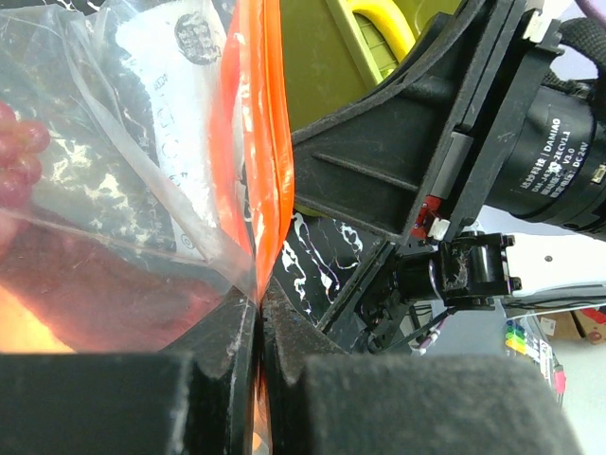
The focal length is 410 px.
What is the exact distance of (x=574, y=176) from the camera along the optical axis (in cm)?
17.6

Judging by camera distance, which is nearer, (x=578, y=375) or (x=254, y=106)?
(x=254, y=106)

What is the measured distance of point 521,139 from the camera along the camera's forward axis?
0.566ft

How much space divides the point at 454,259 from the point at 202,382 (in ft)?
1.601

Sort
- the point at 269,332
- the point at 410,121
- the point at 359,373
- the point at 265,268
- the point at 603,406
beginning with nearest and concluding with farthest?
the point at 359,373 < the point at 269,332 < the point at 265,268 < the point at 410,121 < the point at 603,406

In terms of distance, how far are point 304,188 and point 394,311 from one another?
0.394 meters

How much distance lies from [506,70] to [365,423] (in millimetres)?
166

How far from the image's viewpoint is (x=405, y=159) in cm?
18.0

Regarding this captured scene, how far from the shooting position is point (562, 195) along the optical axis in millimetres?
182

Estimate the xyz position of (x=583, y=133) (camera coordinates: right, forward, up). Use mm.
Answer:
(112, 174, 38)

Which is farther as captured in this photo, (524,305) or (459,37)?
(524,305)

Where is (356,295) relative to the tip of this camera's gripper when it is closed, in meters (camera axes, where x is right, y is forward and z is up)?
(0.080, 0.356, -0.062)

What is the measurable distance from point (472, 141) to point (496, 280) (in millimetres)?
325

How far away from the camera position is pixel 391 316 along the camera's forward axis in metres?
0.535

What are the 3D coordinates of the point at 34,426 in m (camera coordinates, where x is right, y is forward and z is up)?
(-0.020, 0.029, -0.015)

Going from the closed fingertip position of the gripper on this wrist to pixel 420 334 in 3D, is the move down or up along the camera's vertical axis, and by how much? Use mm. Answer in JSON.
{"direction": "down", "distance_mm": 127}

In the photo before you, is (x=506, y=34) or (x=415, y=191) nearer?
(x=506, y=34)

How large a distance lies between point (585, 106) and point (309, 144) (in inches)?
4.50

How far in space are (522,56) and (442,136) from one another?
0.126 feet

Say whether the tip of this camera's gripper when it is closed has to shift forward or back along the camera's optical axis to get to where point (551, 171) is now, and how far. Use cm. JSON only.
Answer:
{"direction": "forward", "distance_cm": 2.7}

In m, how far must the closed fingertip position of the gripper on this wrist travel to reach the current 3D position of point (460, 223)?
0.089

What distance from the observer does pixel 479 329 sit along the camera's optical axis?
2.332 feet

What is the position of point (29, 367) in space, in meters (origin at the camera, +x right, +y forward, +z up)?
(-0.023, 0.031, -0.012)

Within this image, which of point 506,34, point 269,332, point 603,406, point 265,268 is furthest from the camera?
point 603,406

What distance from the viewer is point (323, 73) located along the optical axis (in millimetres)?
336

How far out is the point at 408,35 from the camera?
61.2 cm

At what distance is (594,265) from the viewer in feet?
1.410
